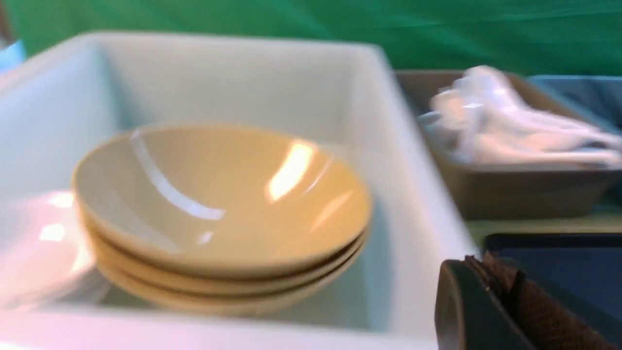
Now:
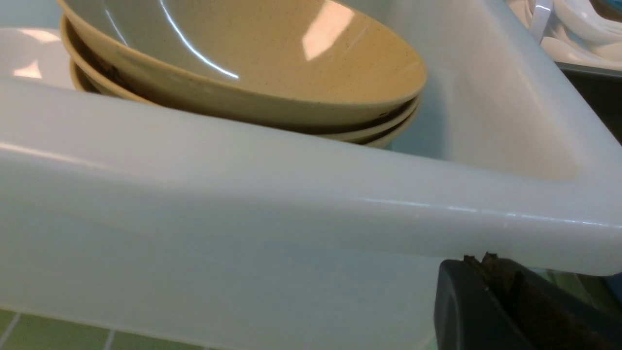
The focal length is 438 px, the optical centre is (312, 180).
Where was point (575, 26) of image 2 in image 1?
[508, 122]
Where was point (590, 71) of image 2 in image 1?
[519, 169]
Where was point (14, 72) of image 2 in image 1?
[42, 234]
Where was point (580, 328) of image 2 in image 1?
on the gripper
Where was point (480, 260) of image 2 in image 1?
on the gripper
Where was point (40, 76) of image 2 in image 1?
[63, 235]
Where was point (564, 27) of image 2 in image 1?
[500, 123]
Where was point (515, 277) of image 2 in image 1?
on the gripper
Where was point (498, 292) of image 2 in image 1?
on the gripper
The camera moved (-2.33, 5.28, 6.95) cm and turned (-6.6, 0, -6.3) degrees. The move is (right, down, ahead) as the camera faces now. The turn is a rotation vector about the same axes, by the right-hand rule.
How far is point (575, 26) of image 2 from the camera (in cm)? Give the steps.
Same point in image 1: (508, 122)
Lens distortion: small
Corrected for the turn = (508, 122) rotated by (6.6, 0, 6.3) degrees = (520, 92)
Disparity in y = 92 - 26 = 66 px
Pixels from centre = 92 - 180 = -88 px
Depth = (focal length * move down - pixels from centre * move ahead) / disparity = (438 * 5.28 - (-88) * 6.95) / 66 = (2312.64 - (-611.6)) / 66 = 2924.24 / 66 = 44.3 cm
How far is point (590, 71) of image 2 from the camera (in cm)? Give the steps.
Same point in image 1: (519, 169)
Lens distortion: small
Corrected for the turn = (519, 169) rotated by (6.6, 0, 6.3) degrees = (523, 141)
Disparity in y = 141 - 71 = 70 px
Pixels from centre = 141 - 180 = -39 px
Depth = (focal length * move down - pixels from centre * move ahead) / disparity = (438 * 5.28 - (-39) * 6.95) / 70 = (2312.64 - (-271.05)) / 70 = 2583.69 / 70 = 36.9 cm
